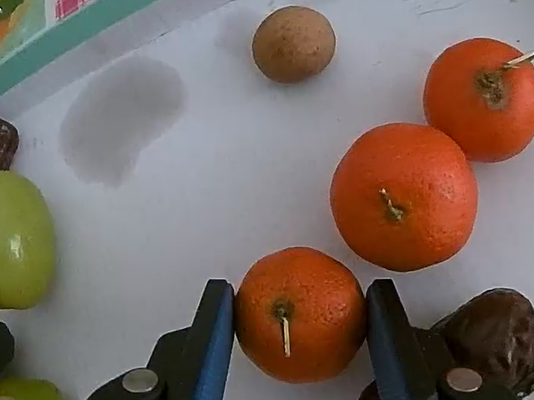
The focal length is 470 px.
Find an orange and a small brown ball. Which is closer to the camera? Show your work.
Orange: at (405, 195), depth ≈ 10.7 cm
Small brown ball: at (295, 40), depth ≈ 13.9 cm
Comparison: 10.7 < 13.9
Closer to the camera: orange
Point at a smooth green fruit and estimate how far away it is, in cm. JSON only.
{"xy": [3, 239], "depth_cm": 13.1}
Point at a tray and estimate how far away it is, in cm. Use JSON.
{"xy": [173, 163], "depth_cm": 16.1}
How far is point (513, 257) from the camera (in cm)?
12.8
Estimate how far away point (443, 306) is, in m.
0.129
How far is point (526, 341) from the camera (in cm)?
9.7
